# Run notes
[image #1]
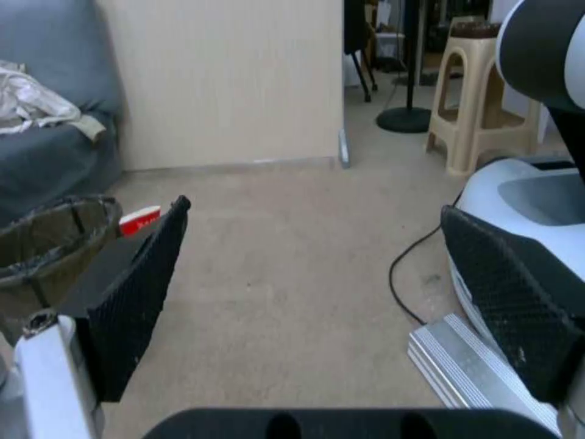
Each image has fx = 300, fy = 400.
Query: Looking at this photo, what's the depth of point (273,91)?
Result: 1.45 meters
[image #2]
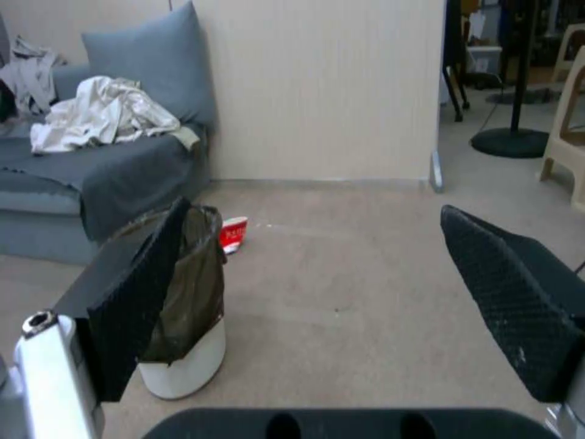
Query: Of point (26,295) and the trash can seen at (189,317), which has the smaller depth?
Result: the trash can seen at (189,317)
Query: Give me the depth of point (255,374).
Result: 0.66 meters
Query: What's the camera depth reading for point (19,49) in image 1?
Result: 1.27 meters
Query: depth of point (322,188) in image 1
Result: 1.28 meters
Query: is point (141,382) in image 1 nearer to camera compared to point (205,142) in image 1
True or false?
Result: true
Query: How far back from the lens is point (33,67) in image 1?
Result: 1.29 meters
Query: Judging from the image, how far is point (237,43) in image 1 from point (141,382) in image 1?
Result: 1.16 meters
